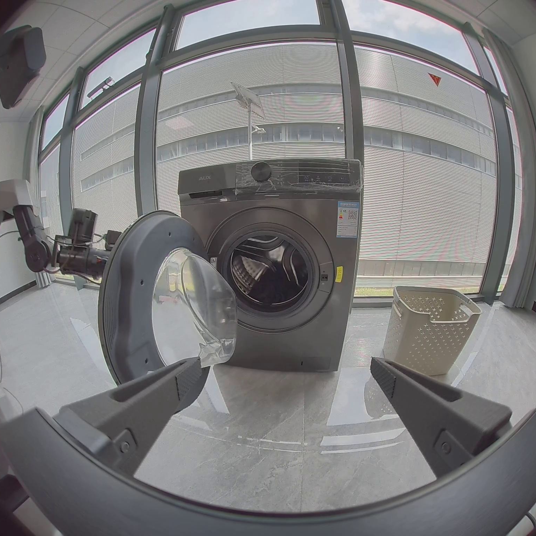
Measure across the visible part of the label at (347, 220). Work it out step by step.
Physical size: about 10.7 cm
Opposite edges: (347, 237), (348, 201)
Size in the image = sqrt((348 - 347)^2 + (237 - 201)^2) = 36 px
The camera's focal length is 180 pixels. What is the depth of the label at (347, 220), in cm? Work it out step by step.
Distance from the camera = focal length * physical size / size in the image = 180 * 10.7 / 36 = 53.5 cm
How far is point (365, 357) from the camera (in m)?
0.799
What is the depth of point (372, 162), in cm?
96.6
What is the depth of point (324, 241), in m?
0.551
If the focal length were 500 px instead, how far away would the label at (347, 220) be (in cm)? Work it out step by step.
Distance from the camera = focal length * physical size / size in the image = 500 * 10.7 / 36 = 148.6 cm
